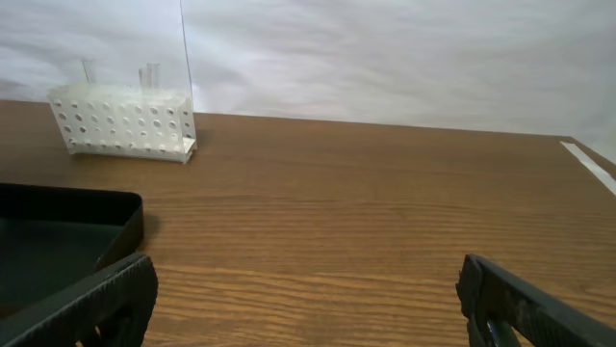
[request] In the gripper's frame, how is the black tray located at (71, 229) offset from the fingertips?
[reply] left: 256 mm, down: 136 mm, forward: 190 mm
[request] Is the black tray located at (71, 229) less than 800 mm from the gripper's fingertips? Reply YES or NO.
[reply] YES
